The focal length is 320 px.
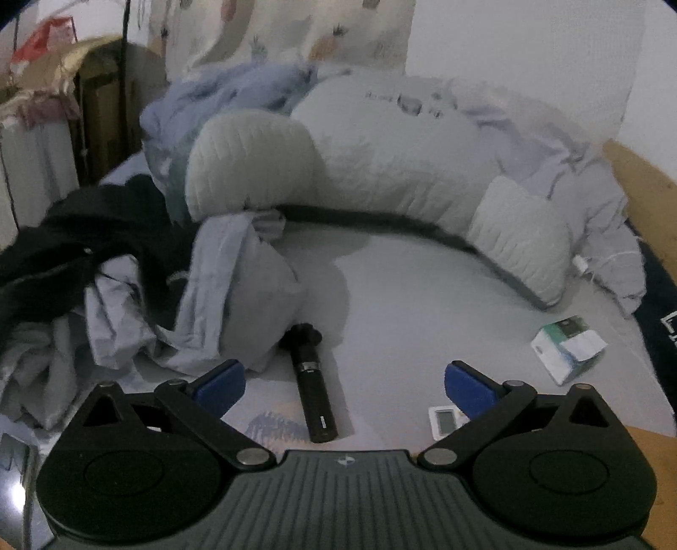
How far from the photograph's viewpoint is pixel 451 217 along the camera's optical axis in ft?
1.908

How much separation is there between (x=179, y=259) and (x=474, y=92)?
3.283ft

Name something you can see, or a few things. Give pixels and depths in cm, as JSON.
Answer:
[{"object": "bed", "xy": [423, 296], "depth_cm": 53.0}]

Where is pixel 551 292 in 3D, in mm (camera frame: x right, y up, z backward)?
(390, -5, -517)

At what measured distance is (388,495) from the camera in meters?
0.049

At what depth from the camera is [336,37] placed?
894 millimetres

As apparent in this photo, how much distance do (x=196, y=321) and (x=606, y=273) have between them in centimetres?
97.9

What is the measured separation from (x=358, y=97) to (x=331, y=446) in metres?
0.580

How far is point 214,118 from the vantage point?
1.223ft

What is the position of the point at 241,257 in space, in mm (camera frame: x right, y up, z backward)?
(-119, 37, -337)

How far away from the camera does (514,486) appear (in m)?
0.046

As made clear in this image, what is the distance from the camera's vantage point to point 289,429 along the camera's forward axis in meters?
0.327

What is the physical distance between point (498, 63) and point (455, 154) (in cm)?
82.5

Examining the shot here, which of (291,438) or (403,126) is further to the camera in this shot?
(403,126)

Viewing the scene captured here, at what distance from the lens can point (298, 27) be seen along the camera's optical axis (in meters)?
0.868

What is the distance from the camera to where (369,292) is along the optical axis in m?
0.512

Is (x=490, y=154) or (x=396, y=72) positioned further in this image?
(x=396, y=72)

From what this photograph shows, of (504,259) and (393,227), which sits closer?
(504,259)
